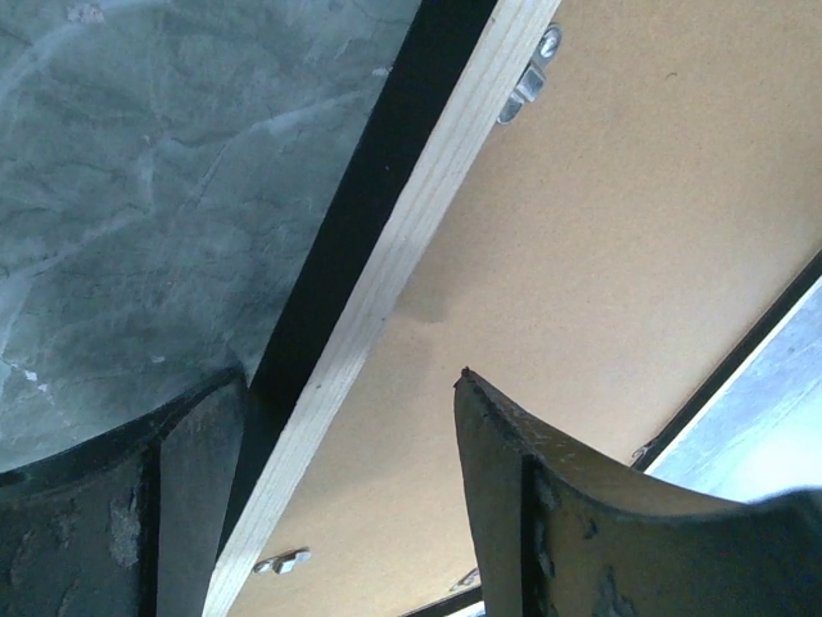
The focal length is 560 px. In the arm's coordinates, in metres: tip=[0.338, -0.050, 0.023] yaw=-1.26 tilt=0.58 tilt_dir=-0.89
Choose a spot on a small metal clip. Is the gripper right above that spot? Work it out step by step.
Small metal clip: at (531, 84)
Where the gripper would land: (345, 377)
Error right in the picture ≈ 0.052 m
Error up in the picture ≈ 0.068 m
Picture right, in the arm's axes = (cos(yaw), sin(yaw)) = (cos(-1.26), sin(-1.26)) = (0.306, -0.952)
Picture up, in the arm's axes = (-sin(yaw), cos(yaw)) = (0.952, 0.306)
Move = error right · picture right + error up · picture up = 0.052 · (0.306, -0.952) + 0.068 · (0.952, 0.306) = (0.081, -0.029) m
New position = tip + move = (0.338, -0.050) + (0.081, -0.029) = (0.419, -0.079) m
Distance to move = √(0.081² + (-0.029)²) = 0.086 m
Lined up (within 0.02 m)? 0.086 ≥ 0.02, so no
